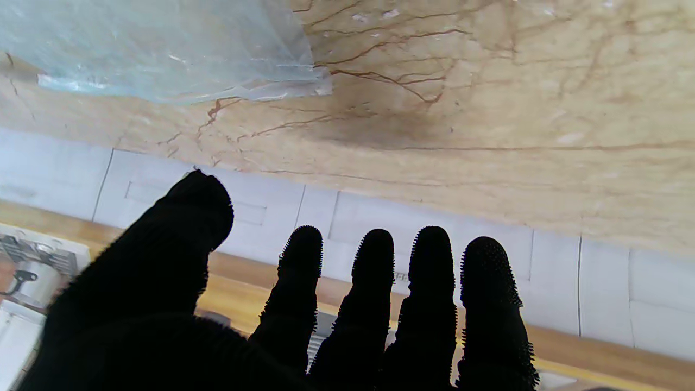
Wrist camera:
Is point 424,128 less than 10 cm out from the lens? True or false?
False
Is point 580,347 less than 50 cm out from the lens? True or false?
True
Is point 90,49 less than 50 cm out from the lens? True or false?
True
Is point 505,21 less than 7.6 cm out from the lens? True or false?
False
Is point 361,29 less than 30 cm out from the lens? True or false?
True
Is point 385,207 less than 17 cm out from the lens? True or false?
False
